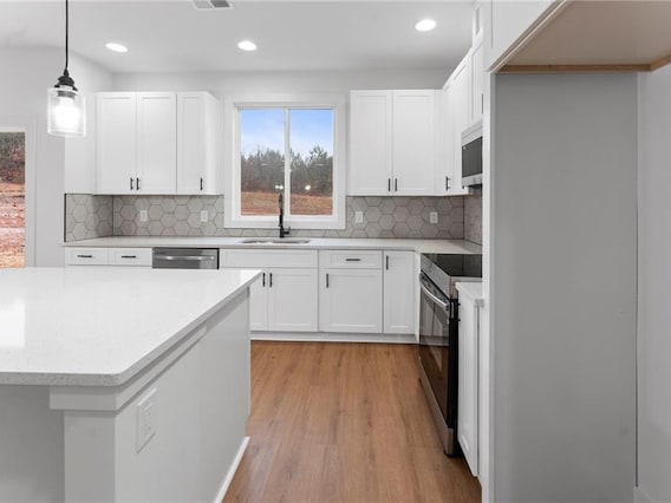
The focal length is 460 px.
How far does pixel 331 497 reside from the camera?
191 cm

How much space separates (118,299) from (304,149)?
343cm

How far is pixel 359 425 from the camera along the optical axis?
2.55 m

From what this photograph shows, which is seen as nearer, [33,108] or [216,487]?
[216,487]

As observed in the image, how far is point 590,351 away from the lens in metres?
1.69

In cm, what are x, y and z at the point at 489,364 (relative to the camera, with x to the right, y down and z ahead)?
(58, 42, 171)

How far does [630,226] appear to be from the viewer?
1.66 m

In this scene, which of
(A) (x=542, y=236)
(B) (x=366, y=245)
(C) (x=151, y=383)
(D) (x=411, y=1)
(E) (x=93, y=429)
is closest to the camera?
(E) (x=93, y=429)

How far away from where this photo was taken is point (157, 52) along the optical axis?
4.16 meters

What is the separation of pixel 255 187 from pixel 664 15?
160 inches

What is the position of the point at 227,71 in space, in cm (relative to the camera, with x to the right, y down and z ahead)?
(-109, -182, 470)

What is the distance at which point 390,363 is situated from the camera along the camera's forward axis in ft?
11.8

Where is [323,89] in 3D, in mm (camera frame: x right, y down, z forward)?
(-122, -1632, 4654)

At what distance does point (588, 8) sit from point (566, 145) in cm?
61

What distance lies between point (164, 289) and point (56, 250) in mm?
3025

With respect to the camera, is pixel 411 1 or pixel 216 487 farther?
pixel 411 1

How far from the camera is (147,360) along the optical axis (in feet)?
3.40

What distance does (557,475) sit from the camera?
5.62ft

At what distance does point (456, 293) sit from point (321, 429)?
1.06 m

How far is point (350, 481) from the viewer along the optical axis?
2.03 m

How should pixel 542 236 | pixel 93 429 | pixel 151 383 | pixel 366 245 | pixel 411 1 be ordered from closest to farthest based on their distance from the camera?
pixel 93 429 < pixel 151 383 < pixel 542 236 < pixel 411 1 < pixel 366 245

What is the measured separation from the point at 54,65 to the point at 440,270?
12.6ft

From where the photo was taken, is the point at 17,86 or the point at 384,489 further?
the point at 17,86
